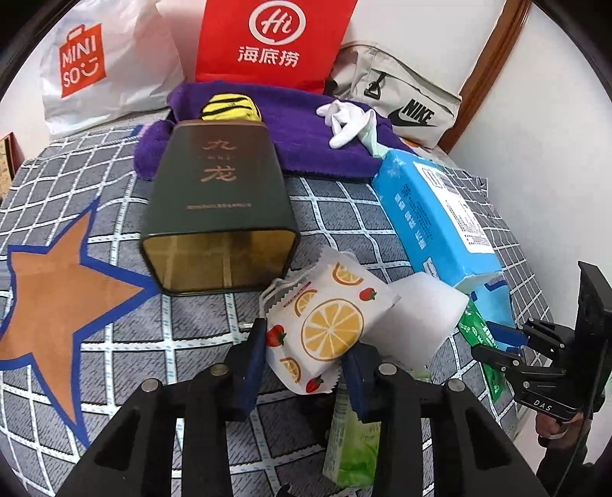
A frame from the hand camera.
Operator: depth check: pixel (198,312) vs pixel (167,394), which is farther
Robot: Pixel (198,312)
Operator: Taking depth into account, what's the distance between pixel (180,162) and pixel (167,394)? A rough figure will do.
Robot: 12 cm
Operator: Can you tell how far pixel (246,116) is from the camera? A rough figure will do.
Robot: 21 cm
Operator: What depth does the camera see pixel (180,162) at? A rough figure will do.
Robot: 11 cm
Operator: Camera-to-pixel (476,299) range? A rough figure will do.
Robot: 21 cm
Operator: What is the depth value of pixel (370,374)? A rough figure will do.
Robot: 8 cm
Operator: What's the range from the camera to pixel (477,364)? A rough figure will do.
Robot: 17 cm
